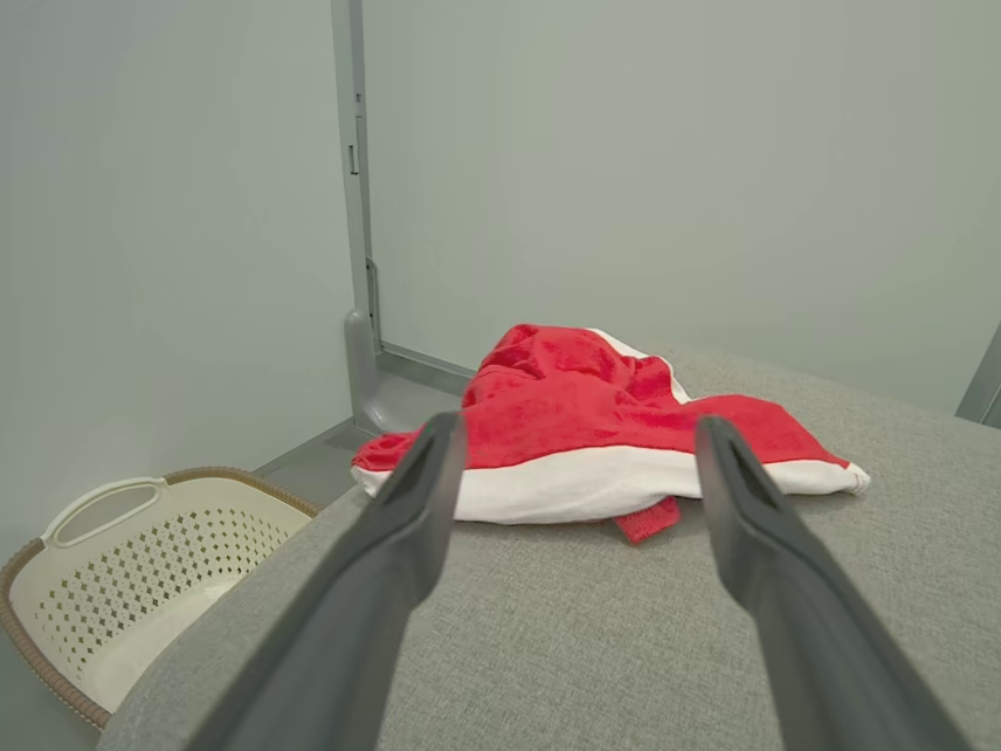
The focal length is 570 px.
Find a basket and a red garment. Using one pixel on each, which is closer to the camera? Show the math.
Basket: pixel (130, 572), depth ≈ 60.0 cm
Red garment: pixel (599, 432), depth ≈ 30.3 cm
Comparison: 30.3 < 60.0
Answer: red garment
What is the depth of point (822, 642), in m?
0.065
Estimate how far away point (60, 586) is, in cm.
53.3
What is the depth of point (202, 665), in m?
0.238
